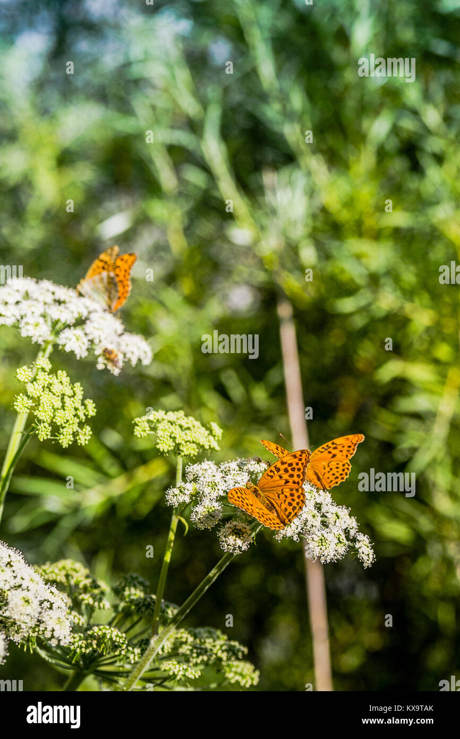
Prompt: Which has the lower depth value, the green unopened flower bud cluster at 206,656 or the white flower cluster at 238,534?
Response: The white flower cluster is the nearer one.

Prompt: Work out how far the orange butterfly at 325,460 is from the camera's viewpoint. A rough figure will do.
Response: Looks like 21 inches.

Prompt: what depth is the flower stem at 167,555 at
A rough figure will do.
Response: Its depth is about 22 inches.

